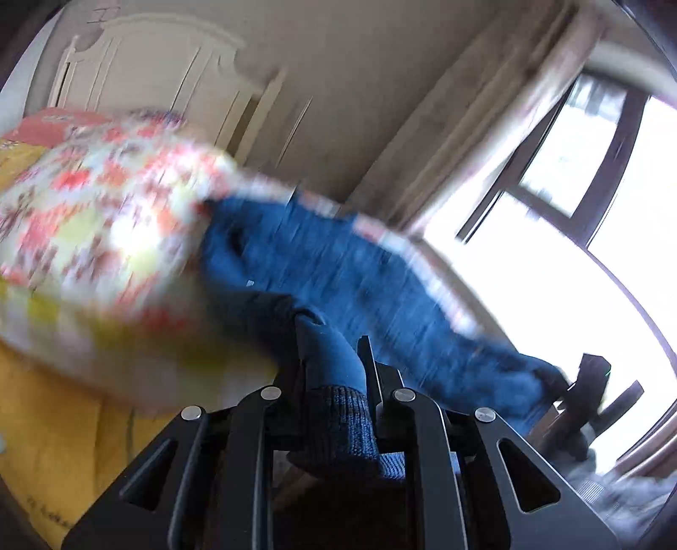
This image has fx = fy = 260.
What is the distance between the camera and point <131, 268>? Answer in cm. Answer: Approx. 23.4 centimeters
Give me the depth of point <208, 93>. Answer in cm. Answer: Approx. 95.1 centimeters
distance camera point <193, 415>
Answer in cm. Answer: Approx. 6.2 centimeters
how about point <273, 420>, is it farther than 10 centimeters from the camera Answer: No
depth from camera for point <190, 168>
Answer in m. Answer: Approx. 0.480 meters
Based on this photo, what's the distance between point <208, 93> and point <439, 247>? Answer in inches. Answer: Approx. 51.6 inches
